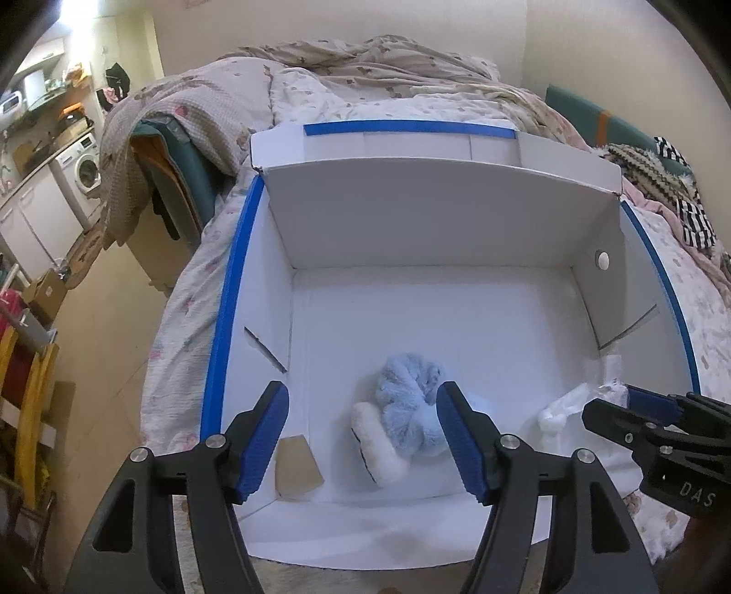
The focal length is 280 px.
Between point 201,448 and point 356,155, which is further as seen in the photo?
point 356,155

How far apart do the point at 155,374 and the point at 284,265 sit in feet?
0.620

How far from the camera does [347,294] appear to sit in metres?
0.261

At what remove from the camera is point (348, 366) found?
0.753ft

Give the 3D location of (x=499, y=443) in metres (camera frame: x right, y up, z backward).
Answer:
(0.041, -0.039, -0.070)

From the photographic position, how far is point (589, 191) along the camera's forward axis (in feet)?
0.566

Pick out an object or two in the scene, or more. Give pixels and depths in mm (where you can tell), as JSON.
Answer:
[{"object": "large white cardboard box", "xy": [457, 219], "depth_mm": 217}, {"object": "washing machine", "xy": [84, 171]}, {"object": "rumpled quilt", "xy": [365, 60]}]

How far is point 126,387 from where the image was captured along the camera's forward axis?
2.384 feet

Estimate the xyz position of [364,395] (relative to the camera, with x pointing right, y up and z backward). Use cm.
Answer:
(0.2, -6.7, -21.7)

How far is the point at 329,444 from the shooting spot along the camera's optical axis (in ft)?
0.652

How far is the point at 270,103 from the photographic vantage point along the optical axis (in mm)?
619

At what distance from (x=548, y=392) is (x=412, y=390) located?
139 mm

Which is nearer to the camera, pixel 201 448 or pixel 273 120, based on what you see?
pixel 201 448

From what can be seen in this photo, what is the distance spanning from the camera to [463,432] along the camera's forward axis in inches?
3.19

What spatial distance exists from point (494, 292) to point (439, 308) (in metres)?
0.062

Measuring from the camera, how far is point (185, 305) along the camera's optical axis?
0.930ft

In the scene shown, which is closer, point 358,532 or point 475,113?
point 358,532

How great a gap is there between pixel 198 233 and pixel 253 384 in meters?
0.399
